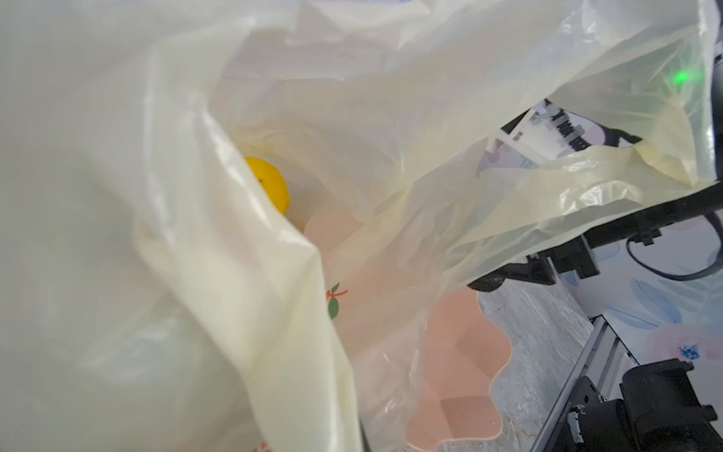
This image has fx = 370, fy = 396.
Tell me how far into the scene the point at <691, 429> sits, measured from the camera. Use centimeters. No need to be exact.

40 cm.

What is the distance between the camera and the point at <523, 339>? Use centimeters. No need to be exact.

55 cm.

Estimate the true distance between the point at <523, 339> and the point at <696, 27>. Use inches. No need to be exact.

19 in.

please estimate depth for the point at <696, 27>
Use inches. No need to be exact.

6 in.

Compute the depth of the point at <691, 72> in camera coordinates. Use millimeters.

150 mm.

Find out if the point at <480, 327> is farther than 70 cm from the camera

No.

